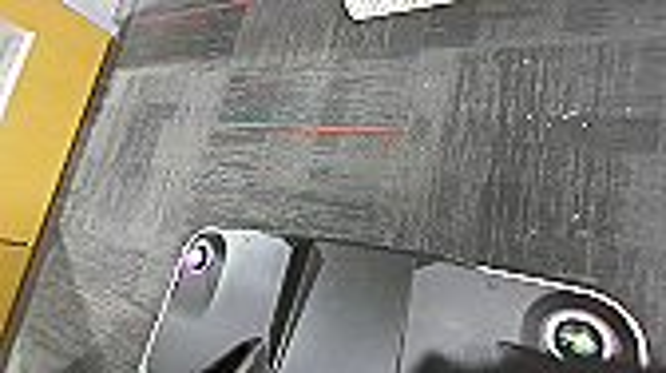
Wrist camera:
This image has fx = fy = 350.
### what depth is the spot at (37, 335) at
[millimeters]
1197 mm

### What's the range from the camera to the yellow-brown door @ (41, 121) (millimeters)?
1330 mm

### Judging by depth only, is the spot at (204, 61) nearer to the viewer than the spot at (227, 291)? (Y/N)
N

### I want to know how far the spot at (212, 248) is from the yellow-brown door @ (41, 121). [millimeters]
1229 mm

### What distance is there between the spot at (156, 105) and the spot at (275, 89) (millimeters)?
519 mm

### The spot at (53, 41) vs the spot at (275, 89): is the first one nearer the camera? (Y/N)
N

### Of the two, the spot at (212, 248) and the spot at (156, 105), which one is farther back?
the spot at (156, 105)

